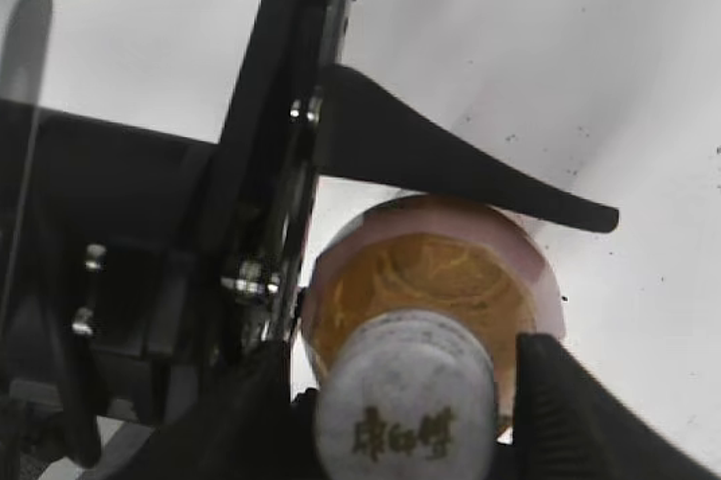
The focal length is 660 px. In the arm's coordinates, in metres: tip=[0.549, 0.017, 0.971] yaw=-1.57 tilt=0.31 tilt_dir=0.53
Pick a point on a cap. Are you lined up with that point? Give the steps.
Cap: at (405, 430)
Going straight down, the gripper lands at: (404, 388)
Offset right in the image ≈ 0.004 m
Offset up in the image ≈ 0.002 m
Image right, in the arm's axes = (cos(yaw), sin(yaw)) = (cos(-1.57), sin(-1.57)) = (0.001, -1.000)
Image up, in the arm's axes = (-sin(yaw), cos(yaw)) = (1.000, 0.001)
Move = offset right × image right + offset up × image up = 0.004 × (0.001, -1.000) + 0.002 × (1.000, 0.001) = (0.002, -0.004) m
New position = tip + move = (0.549, 0.017) + (0.002, -0.004) = (0.551, 0.013) m
Distance to move = √(0.002² + (-0.004)²) = 0.004 m
Lined up (within 0.02 m)? 0.004 < 0.02, so yes
